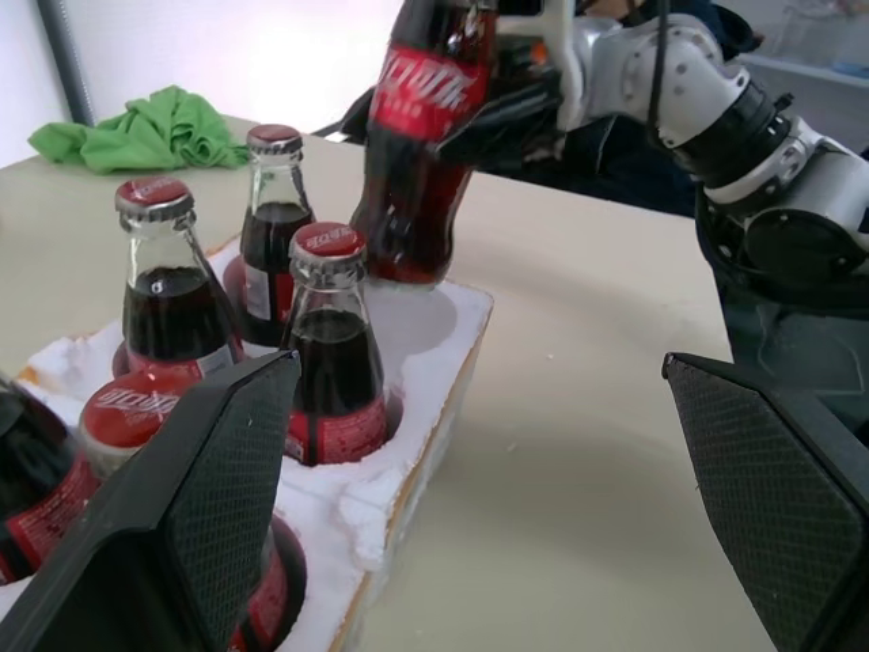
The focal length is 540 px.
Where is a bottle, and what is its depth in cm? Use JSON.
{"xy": [340, 406], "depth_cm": 22.3}
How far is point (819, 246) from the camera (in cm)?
30.8
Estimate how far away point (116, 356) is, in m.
0.26
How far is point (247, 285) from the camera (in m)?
0.32
